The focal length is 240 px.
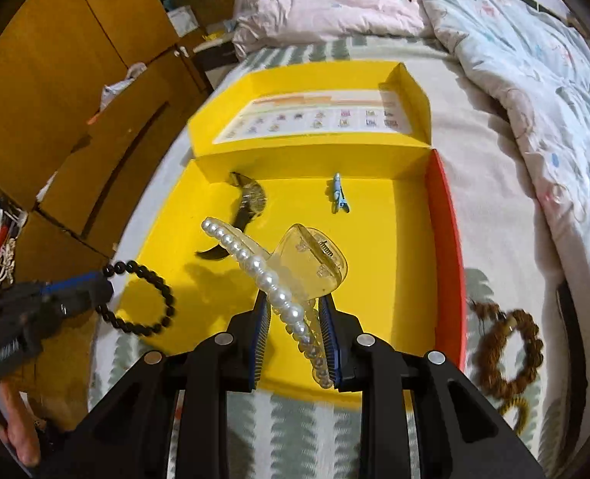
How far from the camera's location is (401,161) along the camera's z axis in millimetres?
246

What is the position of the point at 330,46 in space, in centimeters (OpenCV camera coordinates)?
(10.3, -56.2, 51.6)

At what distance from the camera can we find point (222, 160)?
12.19 inches

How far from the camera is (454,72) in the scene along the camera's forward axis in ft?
1.213

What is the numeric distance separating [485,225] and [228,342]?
282 millimetres

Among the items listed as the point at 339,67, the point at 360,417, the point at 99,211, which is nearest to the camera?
the point at 360,417

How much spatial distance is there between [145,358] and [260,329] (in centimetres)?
4.6

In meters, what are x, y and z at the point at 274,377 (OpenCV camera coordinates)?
(-0.019, 0.125, 0.188)

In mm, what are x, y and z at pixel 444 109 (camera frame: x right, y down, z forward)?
(251, -217, 296)

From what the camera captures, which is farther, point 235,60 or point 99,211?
point 235,60

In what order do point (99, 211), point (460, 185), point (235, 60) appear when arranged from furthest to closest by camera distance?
point (235, 60), point (99, 211), point (460, 185)

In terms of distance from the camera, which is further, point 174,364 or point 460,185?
point 460,185

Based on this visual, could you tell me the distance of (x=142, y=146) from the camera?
869 millimetres

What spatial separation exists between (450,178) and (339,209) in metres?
0.154

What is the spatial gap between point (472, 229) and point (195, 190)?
0.370 metres

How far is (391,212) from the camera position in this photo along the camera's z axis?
246 millimetres

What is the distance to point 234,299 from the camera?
238 mm

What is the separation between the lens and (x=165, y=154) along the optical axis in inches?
41.21

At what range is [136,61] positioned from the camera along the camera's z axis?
0.761 metres

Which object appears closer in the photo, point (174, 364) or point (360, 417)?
point (174, 364)

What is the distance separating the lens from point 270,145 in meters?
0.278

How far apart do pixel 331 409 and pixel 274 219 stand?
0.214m

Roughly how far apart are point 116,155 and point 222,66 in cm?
91.0
